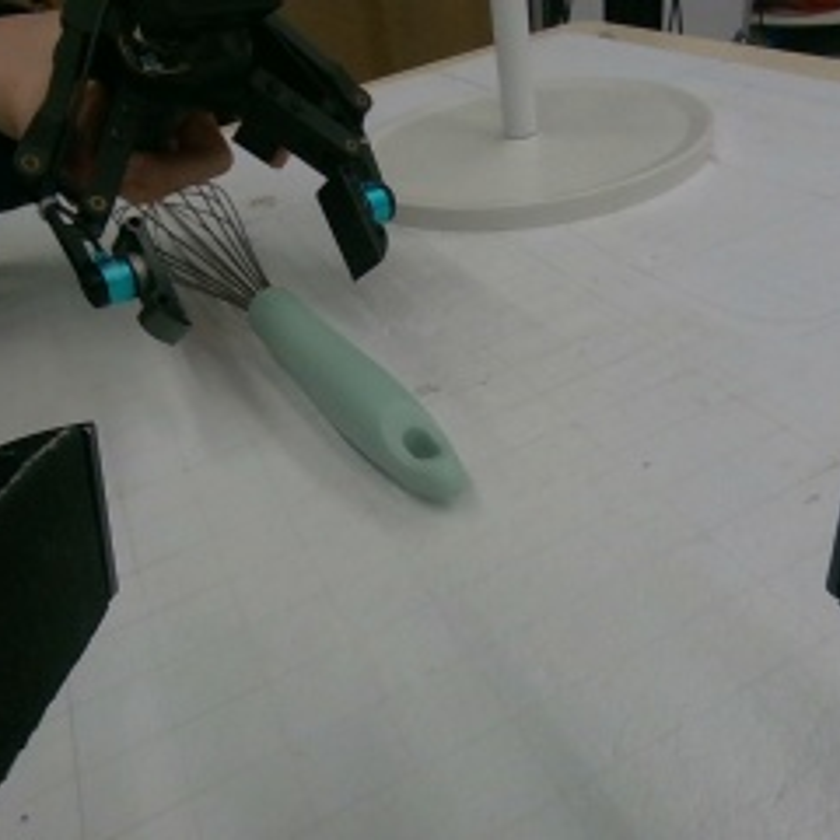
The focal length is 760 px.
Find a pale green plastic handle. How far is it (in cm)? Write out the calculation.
Position in the image: (376, 411)
Edges: (330, 421), (382, 369)
Span in the image = sqrt((382 - 330)**2 + (421 - 369)**2) = 74 px
True span ~ 2.4 cm
Depth = focal length * true span / span in the image = 760 * 2.4 / 74 = 24.6 cm
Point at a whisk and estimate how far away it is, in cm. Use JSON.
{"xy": [190, 232], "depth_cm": 43.0}
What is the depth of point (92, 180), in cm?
25.0
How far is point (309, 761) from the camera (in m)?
0.17
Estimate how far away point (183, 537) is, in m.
0.23
